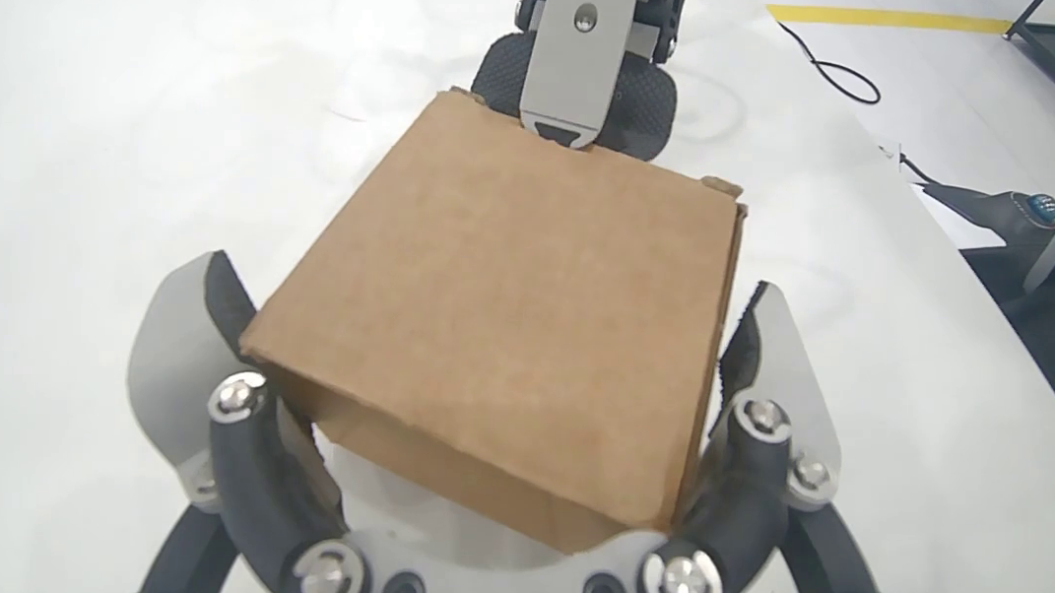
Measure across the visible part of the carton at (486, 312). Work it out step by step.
Real size ≈ 8.2 cm
Endpoints: (307, 250), (711, 391)
Apparent size = √((711 - 307)² + (391 - 250)²) = 428 px
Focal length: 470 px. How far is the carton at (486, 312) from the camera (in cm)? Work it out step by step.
Depth = focal length · real size / apparent size = 470 · 8.2 / 428 = 9.0 cm
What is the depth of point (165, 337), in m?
0.079
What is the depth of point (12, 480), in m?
0.132
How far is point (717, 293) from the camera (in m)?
0.097
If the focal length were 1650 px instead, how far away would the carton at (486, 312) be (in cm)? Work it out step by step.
Depth = focal length · real size / apparent size = 1650 · 8.2 / 428 = 31.6 cm
